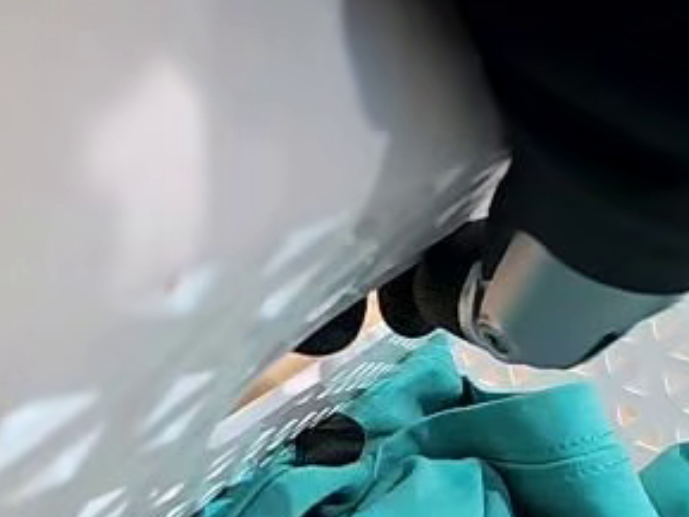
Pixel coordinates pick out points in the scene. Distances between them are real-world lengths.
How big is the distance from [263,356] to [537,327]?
0.04 meters

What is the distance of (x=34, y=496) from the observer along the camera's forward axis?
0.223 ft

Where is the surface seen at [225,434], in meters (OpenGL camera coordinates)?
(-0.018, -0.027, -0.112)

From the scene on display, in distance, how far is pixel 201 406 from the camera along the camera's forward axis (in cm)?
8.7

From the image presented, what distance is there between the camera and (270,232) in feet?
0.20

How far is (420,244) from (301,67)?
4.2cm

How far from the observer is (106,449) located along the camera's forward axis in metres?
0.07

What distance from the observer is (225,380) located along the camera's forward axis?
8.5cm

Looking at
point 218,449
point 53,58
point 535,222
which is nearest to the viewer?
point 53,58

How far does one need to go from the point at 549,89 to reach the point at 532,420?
0.13 m

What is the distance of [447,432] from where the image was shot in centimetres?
18.6

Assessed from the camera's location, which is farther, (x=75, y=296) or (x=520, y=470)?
(x=520, y=470)

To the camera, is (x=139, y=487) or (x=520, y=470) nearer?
(x=139, y=487)

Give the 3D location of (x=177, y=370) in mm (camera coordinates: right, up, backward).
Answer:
(-16, -11, -70)

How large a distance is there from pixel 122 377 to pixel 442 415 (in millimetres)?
139

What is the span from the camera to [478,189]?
89mm

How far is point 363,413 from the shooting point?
0.18 m

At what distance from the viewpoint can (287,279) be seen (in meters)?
0.07

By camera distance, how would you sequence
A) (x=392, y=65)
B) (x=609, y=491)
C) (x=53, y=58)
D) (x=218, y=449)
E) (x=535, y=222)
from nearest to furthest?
(x=53, y=58) → (x=392, y=65) → (x=535, y=222) → (x=218, y=449) → (x=609, y=491)

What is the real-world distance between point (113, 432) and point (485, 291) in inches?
1.99

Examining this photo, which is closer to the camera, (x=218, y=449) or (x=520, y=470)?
(x=218, y=449)

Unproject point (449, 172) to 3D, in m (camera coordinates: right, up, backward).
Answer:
(0.010, 0.008, -0.075)
